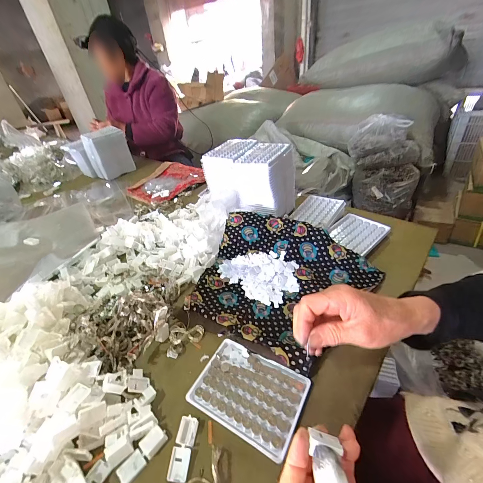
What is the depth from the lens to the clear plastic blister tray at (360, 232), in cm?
53.4
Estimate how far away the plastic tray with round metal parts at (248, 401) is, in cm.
32.0
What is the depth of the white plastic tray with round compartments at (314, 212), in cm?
59.3
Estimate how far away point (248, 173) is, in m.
0.539
